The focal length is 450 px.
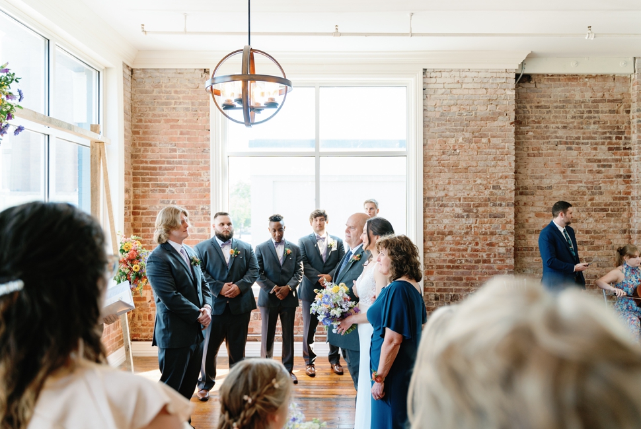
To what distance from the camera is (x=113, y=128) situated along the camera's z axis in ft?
17.3

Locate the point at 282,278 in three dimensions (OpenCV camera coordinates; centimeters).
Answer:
(-42, 70, 498)

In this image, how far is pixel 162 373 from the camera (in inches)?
130

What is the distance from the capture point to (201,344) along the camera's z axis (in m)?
3.53

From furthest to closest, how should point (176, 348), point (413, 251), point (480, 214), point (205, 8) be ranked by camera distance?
point (480, 214) > point (205, 8) > point (176, 348) > point (413, 251)

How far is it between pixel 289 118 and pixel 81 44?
248cm

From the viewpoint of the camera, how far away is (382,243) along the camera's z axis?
265 cm

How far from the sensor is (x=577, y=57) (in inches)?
230

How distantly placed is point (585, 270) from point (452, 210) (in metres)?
1.99

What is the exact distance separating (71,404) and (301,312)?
4955 mm

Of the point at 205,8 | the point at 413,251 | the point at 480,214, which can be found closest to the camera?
the point at 413,251

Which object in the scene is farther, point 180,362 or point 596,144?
point 596,144

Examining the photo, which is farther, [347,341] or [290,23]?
[290,23]

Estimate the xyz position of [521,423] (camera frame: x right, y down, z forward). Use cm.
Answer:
(24, 25, 53)

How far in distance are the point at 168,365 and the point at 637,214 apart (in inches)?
232

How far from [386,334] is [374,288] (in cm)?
57

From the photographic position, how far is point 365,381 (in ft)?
9.75

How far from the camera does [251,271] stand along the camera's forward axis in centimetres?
467

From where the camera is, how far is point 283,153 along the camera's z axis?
595 centimetres

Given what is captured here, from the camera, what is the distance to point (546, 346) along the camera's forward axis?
0.52 meters

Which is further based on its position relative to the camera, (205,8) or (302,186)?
(302,186)

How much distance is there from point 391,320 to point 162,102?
4.44 meters

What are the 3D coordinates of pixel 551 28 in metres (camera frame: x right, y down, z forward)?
(2.52, -2.03, 4.91)
